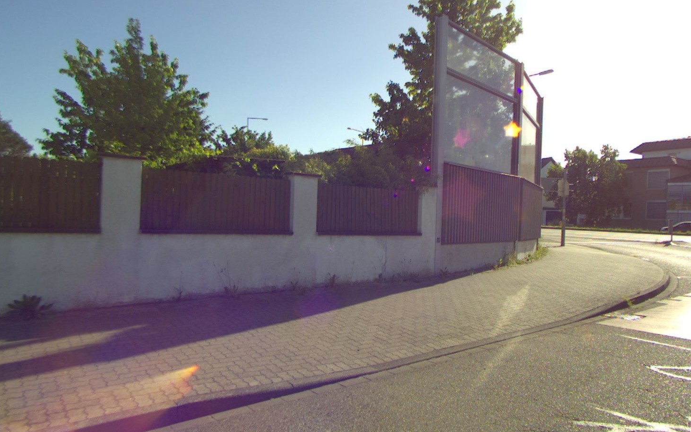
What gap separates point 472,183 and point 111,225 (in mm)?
7703

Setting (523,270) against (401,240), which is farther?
(523,270)

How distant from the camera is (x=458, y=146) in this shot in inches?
432

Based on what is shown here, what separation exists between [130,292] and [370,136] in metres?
8.72

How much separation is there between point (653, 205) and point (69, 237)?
67694 mm

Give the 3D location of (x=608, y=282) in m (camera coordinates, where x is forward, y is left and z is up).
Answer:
(9.97, -5.65, -1.37)

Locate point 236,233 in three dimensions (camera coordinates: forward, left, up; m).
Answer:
(7.58, 1.73, -0.26)

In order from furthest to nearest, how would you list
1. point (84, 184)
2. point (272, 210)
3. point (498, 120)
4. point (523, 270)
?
point (498, 120)
point (523, 270)
point (272, 210)
point (84, 184)

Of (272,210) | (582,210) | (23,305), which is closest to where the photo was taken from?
(23,305)

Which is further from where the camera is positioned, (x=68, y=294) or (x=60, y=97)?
(x=60, y=97)

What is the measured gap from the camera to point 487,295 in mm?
8289

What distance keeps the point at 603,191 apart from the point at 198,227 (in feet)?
201

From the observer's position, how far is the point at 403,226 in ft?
32.2

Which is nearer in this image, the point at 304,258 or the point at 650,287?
the point at 304,258

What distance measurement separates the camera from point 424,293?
27.0ft

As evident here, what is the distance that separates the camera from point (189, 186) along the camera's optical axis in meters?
7.22

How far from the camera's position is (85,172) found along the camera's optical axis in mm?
6384

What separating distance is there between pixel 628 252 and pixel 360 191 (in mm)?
13688

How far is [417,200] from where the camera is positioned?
10.0 metres

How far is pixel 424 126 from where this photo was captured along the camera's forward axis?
11.5 metres

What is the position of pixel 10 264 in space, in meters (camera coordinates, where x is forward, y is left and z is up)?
(5.88, 4.10, -0.57)

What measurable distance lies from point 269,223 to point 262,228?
8.9 inches

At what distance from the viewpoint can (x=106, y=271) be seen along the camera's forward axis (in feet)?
21.4
